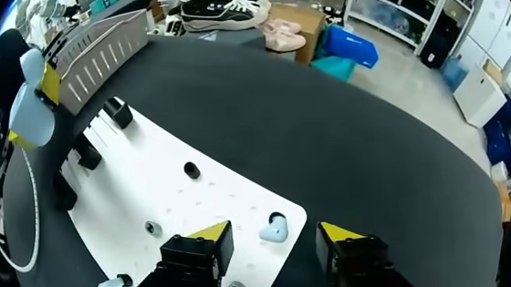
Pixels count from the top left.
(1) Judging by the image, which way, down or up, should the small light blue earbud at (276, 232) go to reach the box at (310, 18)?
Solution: Up
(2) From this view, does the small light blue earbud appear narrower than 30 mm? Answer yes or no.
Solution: Yes
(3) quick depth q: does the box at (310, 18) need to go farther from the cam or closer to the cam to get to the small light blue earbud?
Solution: Closer
